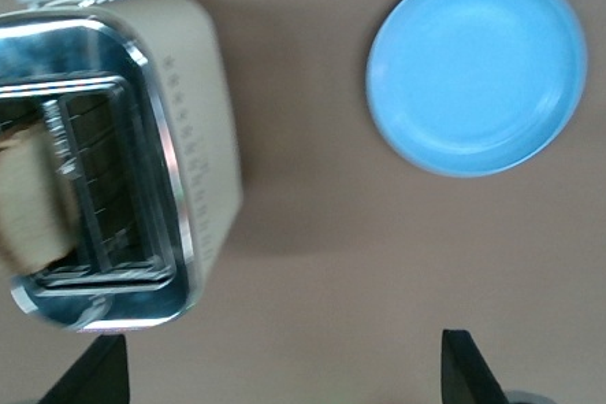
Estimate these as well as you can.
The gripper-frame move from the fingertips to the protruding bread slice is 19.6 cm to the left, 0.2 cm up and 19.4 cm forward.
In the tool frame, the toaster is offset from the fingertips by 12.3 cm to the left, 8.8 cm up and 19.3 cm forward.
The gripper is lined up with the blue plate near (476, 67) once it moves 15.8 cm to the right and 10.2 cm up.
